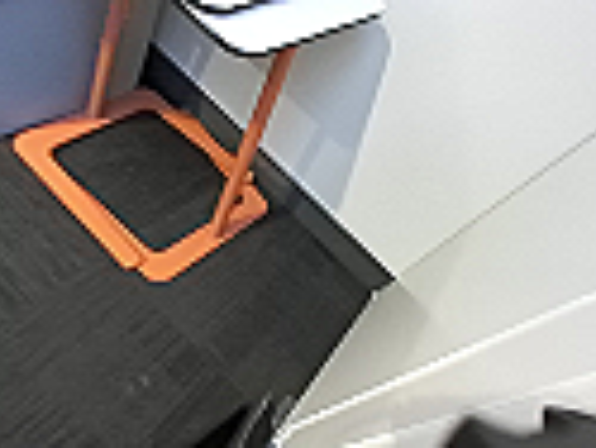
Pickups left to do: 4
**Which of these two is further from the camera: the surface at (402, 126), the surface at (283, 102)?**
The surface at (283, 102)

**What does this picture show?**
It shows a tilted view of a dark carpeted floor beside a white wall, with an orange-framed stand or table that has a white top.

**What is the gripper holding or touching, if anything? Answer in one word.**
Nothing

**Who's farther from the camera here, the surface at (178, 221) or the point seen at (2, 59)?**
The surface at (178, 221)

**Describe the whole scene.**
The camera looks down at an angle on a corner of a room with dark grey carpet, pale walls and a dark skirting strip. An orange metal frame rests on the floor, with a post rising to a white top with a dark edge. Blurry dark shapes, probably parts of the gripper, show along the bottom edge.

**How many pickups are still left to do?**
There are 4 pickups left to do.

